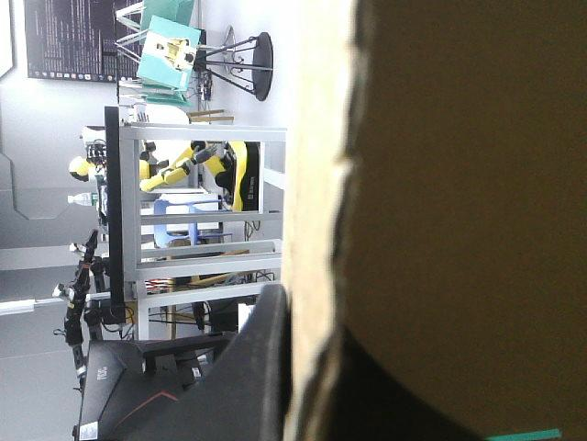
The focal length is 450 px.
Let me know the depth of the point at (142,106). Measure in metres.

Around 3.387 metres

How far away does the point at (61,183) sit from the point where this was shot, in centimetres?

Around 506.1 centimetres

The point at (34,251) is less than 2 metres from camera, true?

Nope

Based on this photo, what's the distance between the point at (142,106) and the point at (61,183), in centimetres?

Around 226.1 centimetres

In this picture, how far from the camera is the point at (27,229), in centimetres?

Around 499.4 centimetres

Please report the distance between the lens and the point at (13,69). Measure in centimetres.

Around 468.4 centimetres

